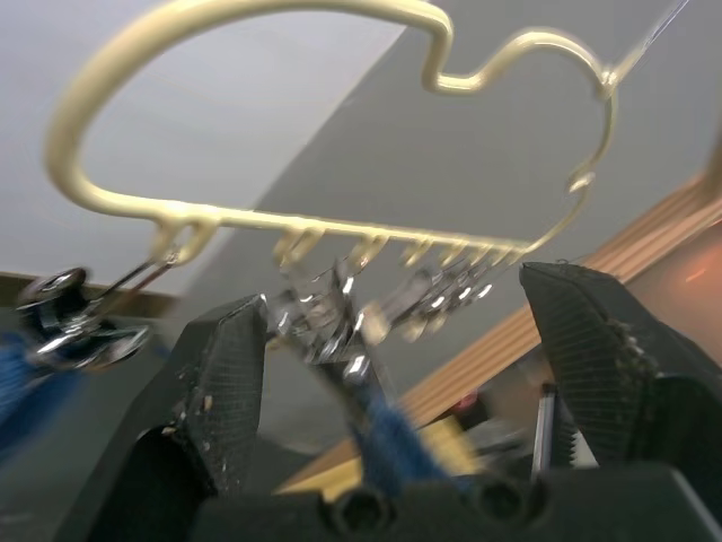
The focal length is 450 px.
Looking through the camera, the spot at pixel (203,338) is about 8.0 centimeters away.
The spot at pixel (625,414) appears at a camera distance of 7.1 centimeters.
The depth of the spot at pixel (701,470) is 6.5 centimeters.
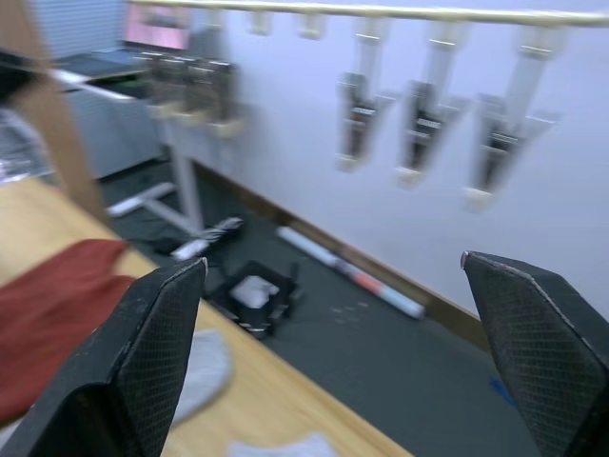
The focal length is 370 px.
Looking through the camera, the spot at pixel (164,349) is about 7.4 centimeters away.
The spot at pixel (25,271) appears at a camera distance of 40.3 centimeters.
The depth of the spot at pixel (153,400) is 6.8 centimeters.
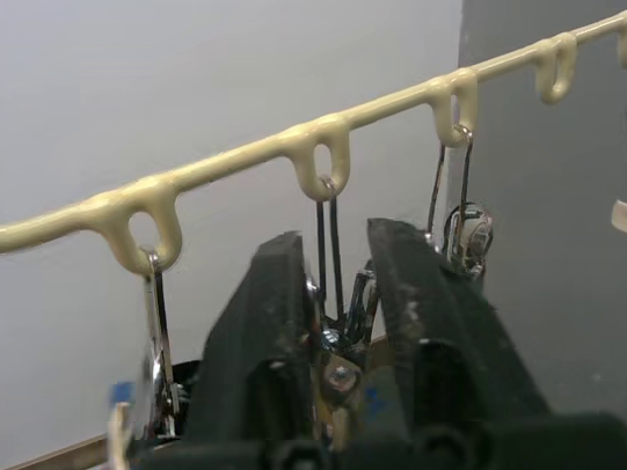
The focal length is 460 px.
Looking through the camera, the spot at pixel (335,155) is about 14.6 centimeters away.
The spot at pixel (210,105) appears at a camera distance of 64.4 centimeters.
The depth of the spot at pixel (191,49) is 59.6 centimeters.
